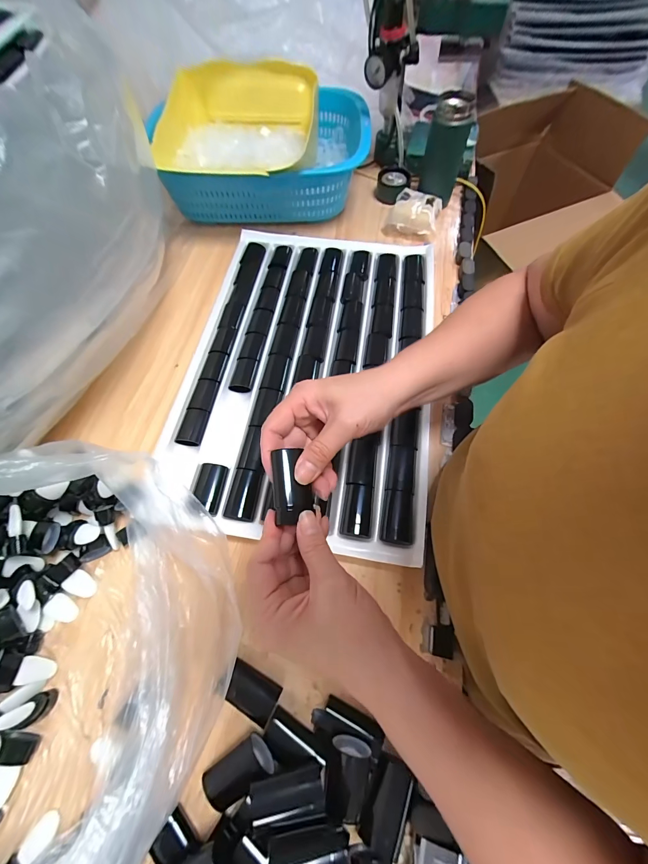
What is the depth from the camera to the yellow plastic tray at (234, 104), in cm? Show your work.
Edges: (157, 124), (316, 124)
Actual size across the view ≈ 28.4 cm
Size in pixels = 316 − 157 = 159 px
Focal length ≈ 330 px
Distance from the camera = focal length × actual size ÷ size in pixels = 330 × 28.4 ÷ 159 = 58.9 cm
